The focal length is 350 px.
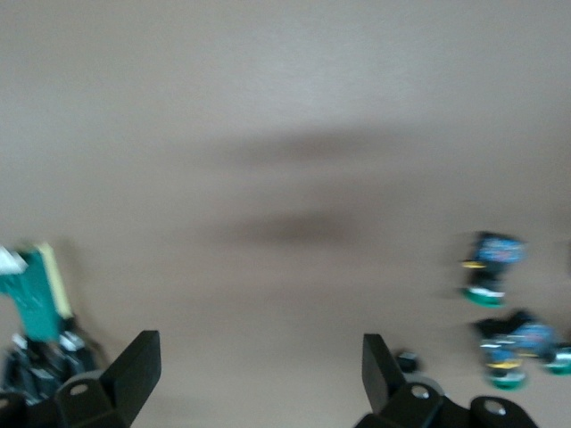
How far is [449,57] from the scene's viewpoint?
336 millimetres

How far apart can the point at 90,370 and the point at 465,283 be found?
48.6 cm

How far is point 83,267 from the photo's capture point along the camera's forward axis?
17.24 inches

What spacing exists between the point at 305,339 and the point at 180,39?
375mm

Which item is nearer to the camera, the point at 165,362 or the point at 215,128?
the point at 215,128

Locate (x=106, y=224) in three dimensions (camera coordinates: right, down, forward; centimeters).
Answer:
(-22.0, 1.1, 41.8)

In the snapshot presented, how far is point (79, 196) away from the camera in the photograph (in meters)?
0.410

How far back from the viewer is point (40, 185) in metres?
0.410

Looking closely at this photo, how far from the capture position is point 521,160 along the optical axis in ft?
1.174

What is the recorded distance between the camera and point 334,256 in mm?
406

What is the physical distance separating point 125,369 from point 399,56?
1.140 feet

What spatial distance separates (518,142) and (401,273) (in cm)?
18.5

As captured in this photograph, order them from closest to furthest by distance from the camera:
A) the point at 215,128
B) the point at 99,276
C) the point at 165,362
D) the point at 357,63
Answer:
1. the point at 357,63
2. the point at 215,128
3. the point at 99,276
4. the point at 165,362

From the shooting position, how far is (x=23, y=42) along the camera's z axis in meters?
0.364

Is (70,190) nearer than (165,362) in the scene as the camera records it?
Yes

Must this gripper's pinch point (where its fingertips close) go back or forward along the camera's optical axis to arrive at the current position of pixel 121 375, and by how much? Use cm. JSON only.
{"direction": "back", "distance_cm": 4.9}

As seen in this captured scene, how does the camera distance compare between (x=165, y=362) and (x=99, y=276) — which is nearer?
(x=99, y=276)

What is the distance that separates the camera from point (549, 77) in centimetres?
33.4

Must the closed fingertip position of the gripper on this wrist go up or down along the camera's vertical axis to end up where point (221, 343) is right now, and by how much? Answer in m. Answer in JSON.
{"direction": "down", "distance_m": 0.110}

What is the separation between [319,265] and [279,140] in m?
0.153

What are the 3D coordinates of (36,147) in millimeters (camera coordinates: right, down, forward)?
(-292, -79, 396)

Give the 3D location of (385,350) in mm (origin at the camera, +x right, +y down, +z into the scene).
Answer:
(37, 51, 129)

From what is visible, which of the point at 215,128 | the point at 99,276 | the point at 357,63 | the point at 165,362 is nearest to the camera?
the point at 357,63

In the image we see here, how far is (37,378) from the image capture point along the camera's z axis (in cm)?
44.4

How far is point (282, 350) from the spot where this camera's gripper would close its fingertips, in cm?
31.0

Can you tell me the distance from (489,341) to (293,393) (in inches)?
10.05

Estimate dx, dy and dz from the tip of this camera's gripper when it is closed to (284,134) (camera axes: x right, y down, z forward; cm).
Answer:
(0.7, -14.7, 20.6)
